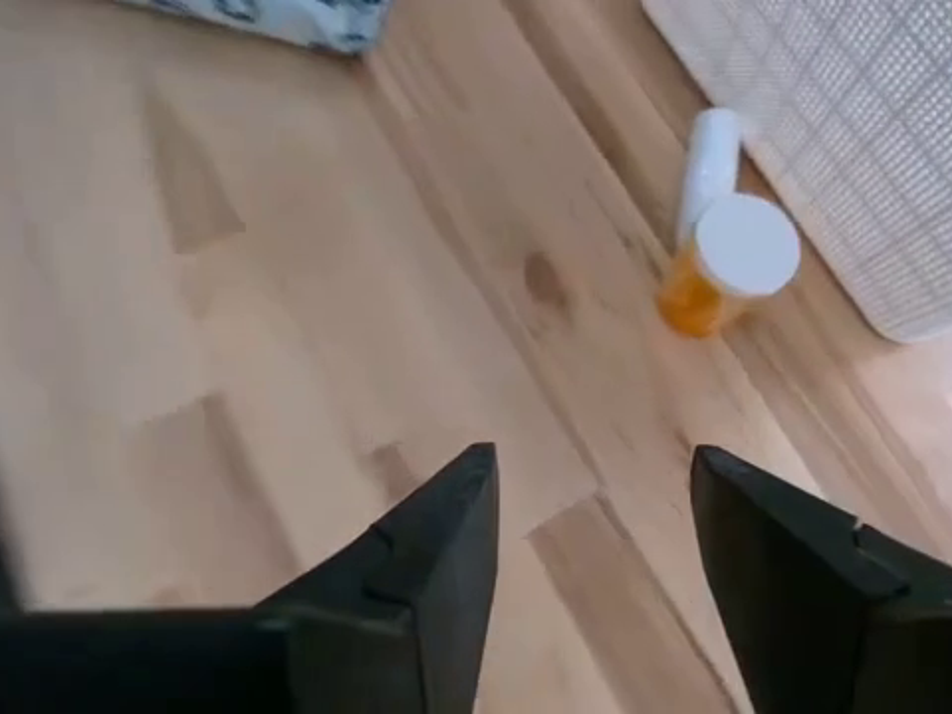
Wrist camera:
Does dragging the white cylindrical tube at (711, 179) rightward take it away from the middle of the image?
1) yes
2) no
Answer: 1) yes
From the camera's view, which way would the white cylindrical tube have to be slid to move it away from the gripper, left or right?
1) left
2) right
Answer: 2) right
